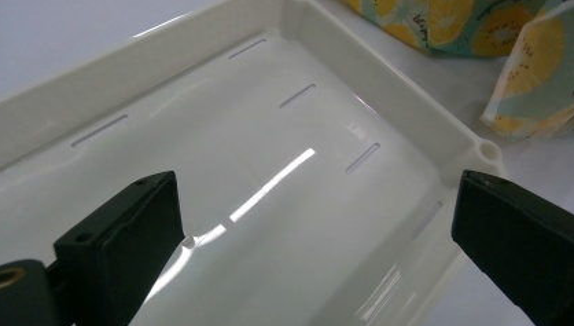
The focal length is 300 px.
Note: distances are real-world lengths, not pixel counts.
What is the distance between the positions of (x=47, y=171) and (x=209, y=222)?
96mm

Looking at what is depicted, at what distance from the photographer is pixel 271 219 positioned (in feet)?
0.577

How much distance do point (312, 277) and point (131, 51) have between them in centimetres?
16.6

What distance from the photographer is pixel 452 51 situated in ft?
0.810

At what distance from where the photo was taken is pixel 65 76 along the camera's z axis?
0.509 ft

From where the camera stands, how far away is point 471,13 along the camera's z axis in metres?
0.215

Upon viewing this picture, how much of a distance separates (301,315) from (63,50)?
232 millimetres

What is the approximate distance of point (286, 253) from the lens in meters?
0.169

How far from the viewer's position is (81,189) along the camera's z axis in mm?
166

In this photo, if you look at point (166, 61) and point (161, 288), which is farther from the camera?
point (166, 61)

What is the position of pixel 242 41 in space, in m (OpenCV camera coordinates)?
(-0.034, -0.092, 0.226)

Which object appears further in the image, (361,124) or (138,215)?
(361,124)

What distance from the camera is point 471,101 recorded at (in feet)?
0.788

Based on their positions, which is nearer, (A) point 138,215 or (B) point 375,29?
(A) point 138,215

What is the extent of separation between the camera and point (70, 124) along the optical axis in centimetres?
17.4

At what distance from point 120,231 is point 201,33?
170 mm

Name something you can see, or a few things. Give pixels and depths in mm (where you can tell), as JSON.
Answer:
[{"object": "bare tray floor", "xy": [271, 136], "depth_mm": 198}, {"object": "bag", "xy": [532, 81]}]

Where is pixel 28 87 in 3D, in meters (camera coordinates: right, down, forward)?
(-0.130, -0.038, 0.148)
